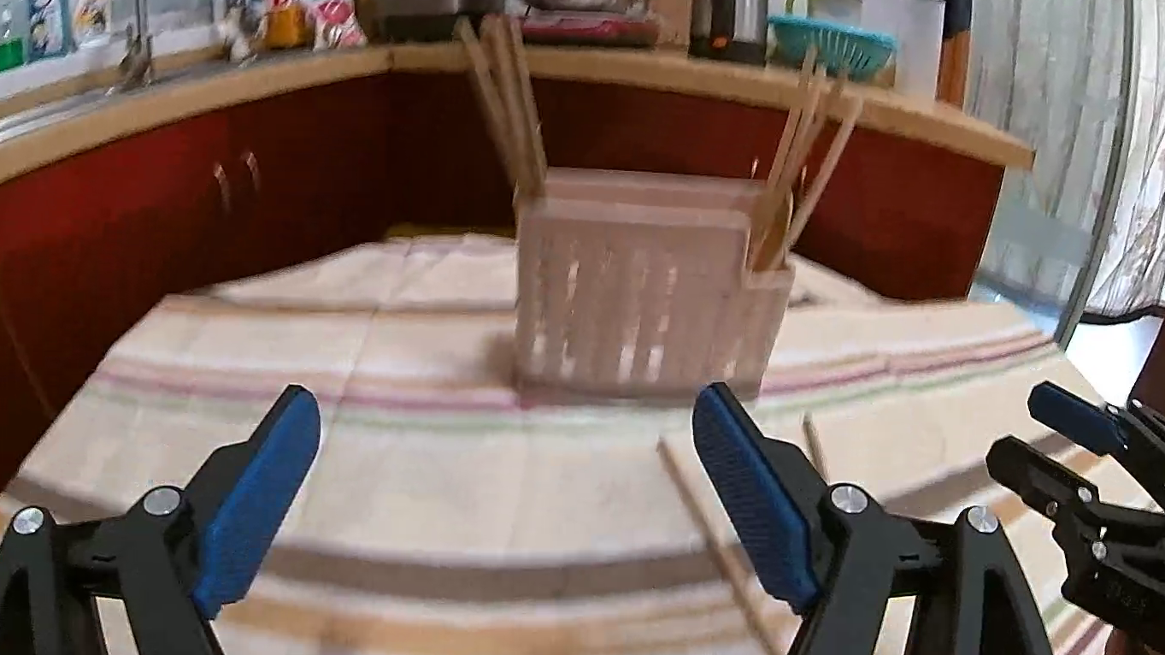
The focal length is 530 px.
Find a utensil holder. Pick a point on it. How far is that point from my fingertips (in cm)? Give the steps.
Where the fingertips would meet: at (507, 390), depth ≈ 13.1 cm
Utensil holder: at (638, 292), depth ≈ 30.8 cm
Forward = object depth - fingertip depth = 30.8 - 13.1 = 17.7 cm
Right of the fingertips ≈ 7.8 cm
Down from the fingertips ≈ -1.2 cm
Straight-line distance = √(forward² + right² + down²) = √(17.7² + 7.8² + (-1.2)²) = 19.4 cm
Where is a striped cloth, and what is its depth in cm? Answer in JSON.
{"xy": [491, 612], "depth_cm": 21.4}
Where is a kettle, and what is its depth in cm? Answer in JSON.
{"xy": [729, 18], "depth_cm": 77.4}
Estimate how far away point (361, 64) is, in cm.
89.5
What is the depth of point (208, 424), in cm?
31.7
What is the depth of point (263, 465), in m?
0.084
